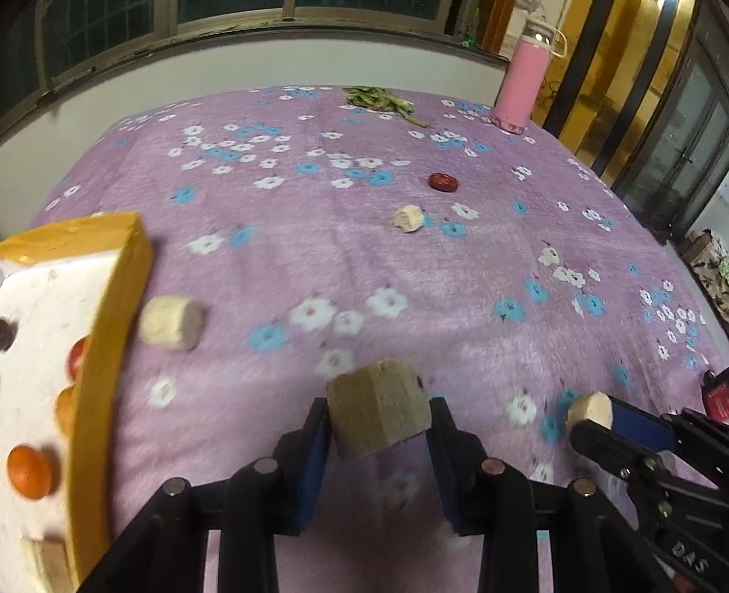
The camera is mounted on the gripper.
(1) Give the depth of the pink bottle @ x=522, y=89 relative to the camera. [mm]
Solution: 410 mm
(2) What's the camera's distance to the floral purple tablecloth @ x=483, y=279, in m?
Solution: 0.222 m
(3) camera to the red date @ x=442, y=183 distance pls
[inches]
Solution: 11.2 in
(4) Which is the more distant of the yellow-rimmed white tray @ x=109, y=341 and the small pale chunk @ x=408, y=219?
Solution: the small pale chunk
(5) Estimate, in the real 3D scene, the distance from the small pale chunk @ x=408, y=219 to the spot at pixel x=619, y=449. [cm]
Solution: 20.5 cm
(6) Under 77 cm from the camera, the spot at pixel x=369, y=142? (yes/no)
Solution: yes
